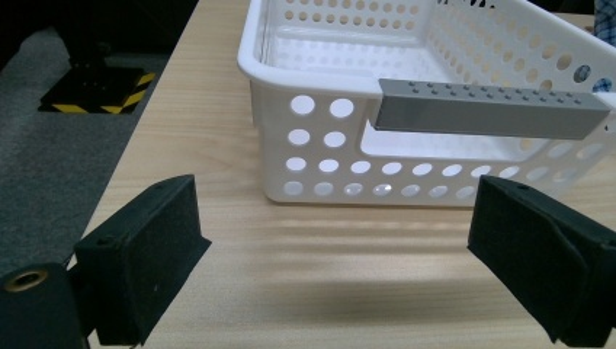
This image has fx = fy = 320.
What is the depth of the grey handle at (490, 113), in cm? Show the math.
Physical size ~ 1.6 cm
Endpoints: (489, 134), (492, 86)
Size in pixels = sqrt((492 - 489)**2 + (134 - 86)**2) = 48 px
Distance = focal length * physical size / size in pixels = 320 * 1.6 / 48 = 10.7 cm
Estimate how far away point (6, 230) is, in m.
0.824
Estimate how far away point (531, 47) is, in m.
0.192
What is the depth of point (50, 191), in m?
0.922
